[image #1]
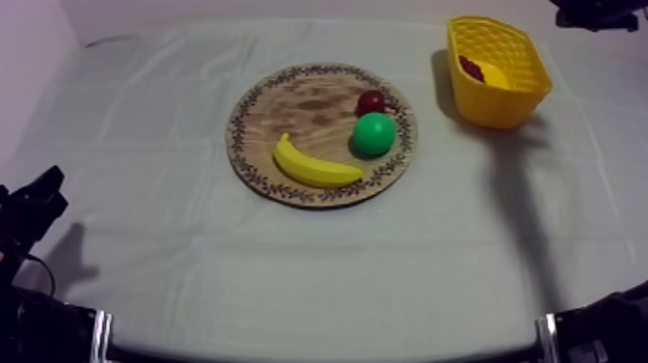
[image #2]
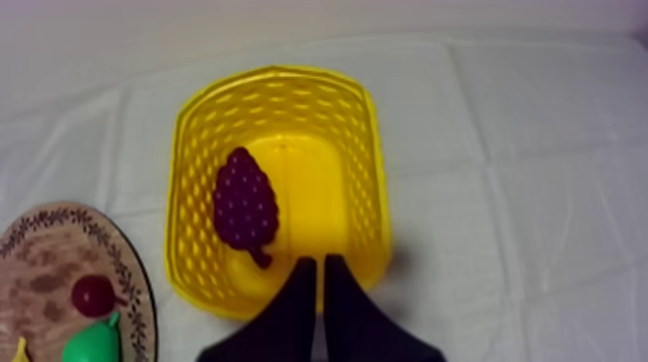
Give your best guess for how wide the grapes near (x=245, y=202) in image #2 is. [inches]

2.4 inches.

